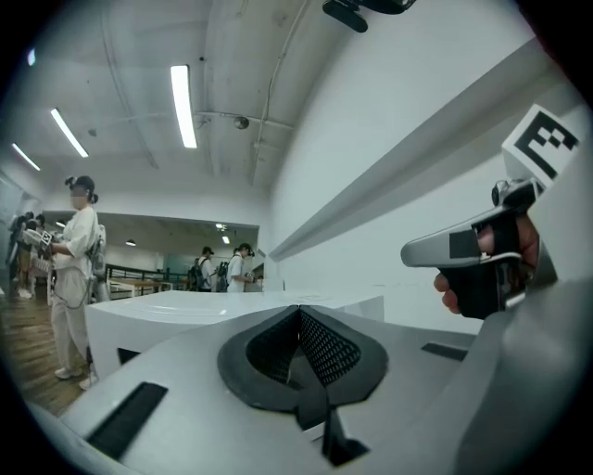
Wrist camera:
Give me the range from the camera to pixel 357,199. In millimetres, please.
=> 793 millimetres
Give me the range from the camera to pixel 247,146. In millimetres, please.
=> 2091 millimetres
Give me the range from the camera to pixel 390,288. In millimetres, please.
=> 562 millimetres
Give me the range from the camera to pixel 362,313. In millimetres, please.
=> 211 millimetres
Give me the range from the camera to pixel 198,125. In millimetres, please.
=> 1497 millimetres
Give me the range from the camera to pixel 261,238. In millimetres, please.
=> 2800 millimetres
